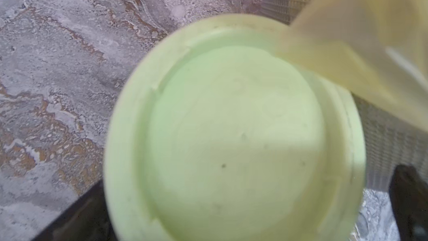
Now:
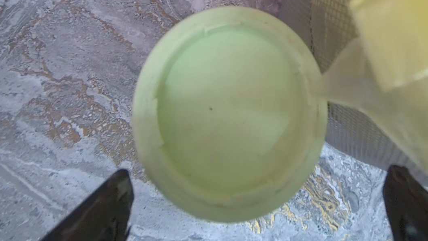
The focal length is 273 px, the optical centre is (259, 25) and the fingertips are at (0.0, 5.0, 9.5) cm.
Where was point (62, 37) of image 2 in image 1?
[23, 48]
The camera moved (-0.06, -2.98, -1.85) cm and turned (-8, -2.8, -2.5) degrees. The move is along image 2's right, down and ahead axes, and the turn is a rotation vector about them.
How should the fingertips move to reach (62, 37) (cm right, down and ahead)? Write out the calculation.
In image 1: (23, 48)
Lens distortion: small
Corrected for the turn = (23, 48) rotated by (8, 2.8, 2.5) degrees = (45, 0)
Parallax in y = 0 - 37 = -37 px
Pixels from centre = 0 - 25 = -25 px
Depth = (focal length * move down - pixels from centre * move ahead) / parallax = (273 * (-2.98) - (-25) * (-1.85)) / (-37) = (-813.54 - 46.25) / (-37) = -859.79 / (-37) = 23.2 cm
Right of the camera = (x - centre x) * depth / focal length = (62 - 259) * 23.2 / 273 = -16.7 cm
Down from the camera = (y - centre y) * depth / focal length = (37 - 25) * 23.2 / 273 = 1.0 cm
Offset = (right, down, depth) - fingertips = (-16.7, 1.0, 23.2) - (0.0, 5.0, 9.5) = (-16.7, -4.0, 13.7) cm
Is that point where the fingertips would close? no
